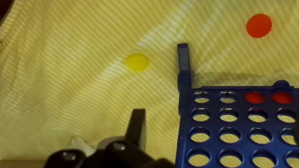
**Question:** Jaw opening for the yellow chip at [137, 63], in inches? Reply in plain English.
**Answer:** Width-wise, the yellow chip at [137, 63] comes in at 1.3 inches.

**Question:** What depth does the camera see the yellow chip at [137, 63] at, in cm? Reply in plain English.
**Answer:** The yellow chip at [137, 63] appears at a camera distance of 41.0 centimetres.

